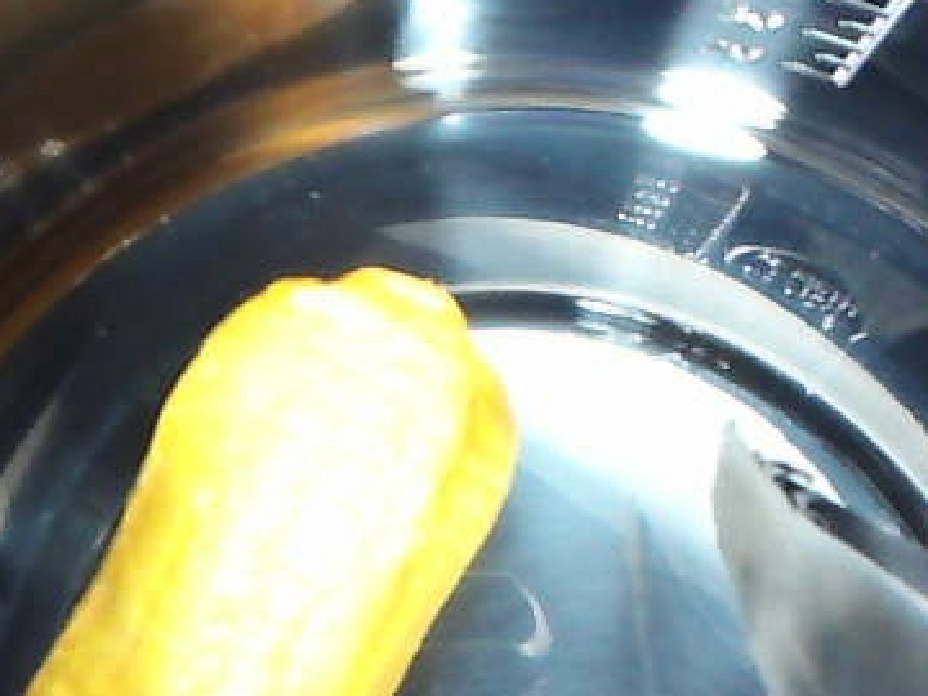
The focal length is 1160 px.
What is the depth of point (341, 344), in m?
0.131
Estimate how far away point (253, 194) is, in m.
0.172
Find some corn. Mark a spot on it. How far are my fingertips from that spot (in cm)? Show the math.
Where the fingertips would meet: at (321, 480), depth ≈ 13.4 cm
Corn: at (266, 596), depth ≈ 12.6 cm
Forward = object depth - fingertip depth = 12.6 - 13.4 = -0.8 cm
Right of the fingertips ≈ -0.6 cm
Down from the fingertips ≈ 1.1 cm
Total distance = sqrt(forward^2 + right^2 + down^2) = sqrt((-0.8)^2 + (-0.6)^2 + 1.1^2) = 1.5 cm
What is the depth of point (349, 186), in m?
0.175
